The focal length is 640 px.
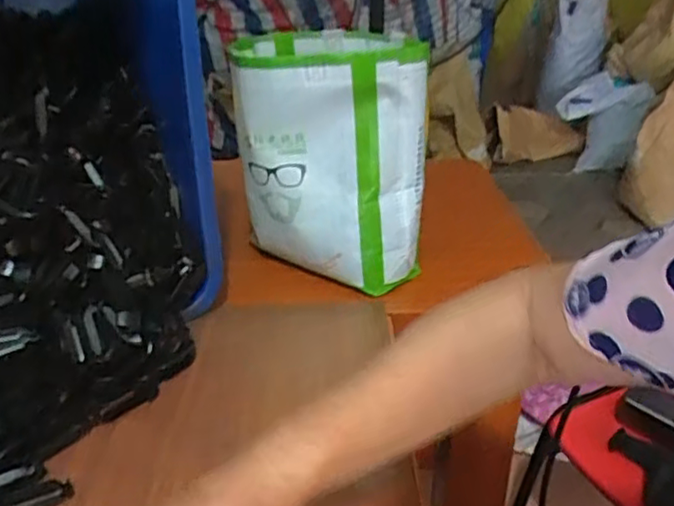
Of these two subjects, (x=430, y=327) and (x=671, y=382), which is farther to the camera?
(x=430, y=327)

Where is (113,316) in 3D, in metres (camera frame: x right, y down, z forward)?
(-0.194, 0.055, 0.558)

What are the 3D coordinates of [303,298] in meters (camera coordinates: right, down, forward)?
(-0.037, 0.050, 0.701)

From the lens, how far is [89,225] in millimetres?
623

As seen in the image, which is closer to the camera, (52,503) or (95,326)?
(52,503)

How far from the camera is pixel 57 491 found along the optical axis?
1.447 ft

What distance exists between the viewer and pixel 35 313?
57.2cm

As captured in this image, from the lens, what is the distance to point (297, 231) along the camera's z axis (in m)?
0.705

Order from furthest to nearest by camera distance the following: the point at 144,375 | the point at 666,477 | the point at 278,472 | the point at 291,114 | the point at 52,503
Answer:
the point at 666,477 → the point at 291,114 → the point at 144,375 → the point at 52,503 → the point at 278,472

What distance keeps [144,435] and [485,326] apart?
287 millimetres

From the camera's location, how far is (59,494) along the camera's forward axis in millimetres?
437

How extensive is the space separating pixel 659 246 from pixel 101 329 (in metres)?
0.437

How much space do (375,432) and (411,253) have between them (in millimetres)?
397

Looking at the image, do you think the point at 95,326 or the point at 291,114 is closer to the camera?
the point at 95,326

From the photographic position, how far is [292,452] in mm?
316

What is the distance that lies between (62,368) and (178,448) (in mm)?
118

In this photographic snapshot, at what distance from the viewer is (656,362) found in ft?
1.103

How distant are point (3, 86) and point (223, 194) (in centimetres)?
38.9

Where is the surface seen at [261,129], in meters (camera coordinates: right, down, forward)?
(-0.079, -0.129, 0.670)

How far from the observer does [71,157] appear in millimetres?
652

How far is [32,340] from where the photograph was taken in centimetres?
55.5

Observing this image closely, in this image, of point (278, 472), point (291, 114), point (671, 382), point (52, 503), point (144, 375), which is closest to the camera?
point (278, 472)

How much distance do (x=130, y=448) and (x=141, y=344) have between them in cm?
10.9
